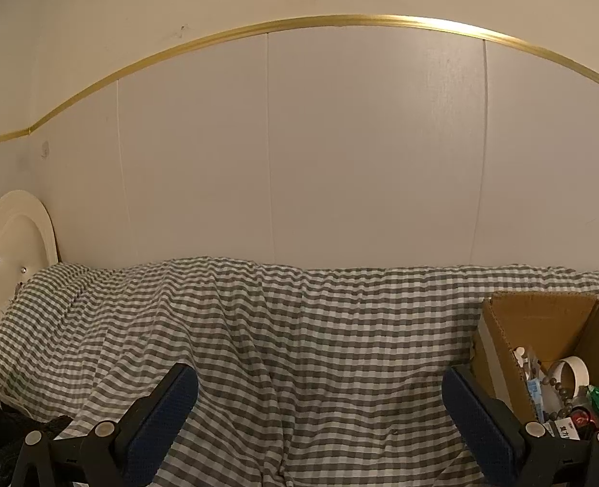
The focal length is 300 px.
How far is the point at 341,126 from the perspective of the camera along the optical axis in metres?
0.48

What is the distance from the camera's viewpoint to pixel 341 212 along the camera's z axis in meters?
0.53

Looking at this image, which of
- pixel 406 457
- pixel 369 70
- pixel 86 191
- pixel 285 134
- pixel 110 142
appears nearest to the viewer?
pixel 406 457

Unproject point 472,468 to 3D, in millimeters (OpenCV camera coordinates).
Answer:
(206, 264, 231)

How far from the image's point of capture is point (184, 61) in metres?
0.50

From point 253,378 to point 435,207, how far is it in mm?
415

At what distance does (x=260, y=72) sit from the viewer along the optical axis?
1.569 ft

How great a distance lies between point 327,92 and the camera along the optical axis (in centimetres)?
46.6

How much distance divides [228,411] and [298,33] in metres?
0.61

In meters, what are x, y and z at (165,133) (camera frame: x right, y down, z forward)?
(-0.287, -0.241, 0.558)

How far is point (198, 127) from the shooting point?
53.9 centimetres

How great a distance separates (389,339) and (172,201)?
0.52 m

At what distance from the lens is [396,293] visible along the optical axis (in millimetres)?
458

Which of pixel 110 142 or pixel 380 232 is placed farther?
pixel 110 142

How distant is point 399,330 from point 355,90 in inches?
15.96

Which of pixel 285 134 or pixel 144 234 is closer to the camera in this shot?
pixel 285 134

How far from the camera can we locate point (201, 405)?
0.29 metres

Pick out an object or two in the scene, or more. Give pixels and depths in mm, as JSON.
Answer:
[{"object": "box", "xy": [571, 322], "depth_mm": 305}]
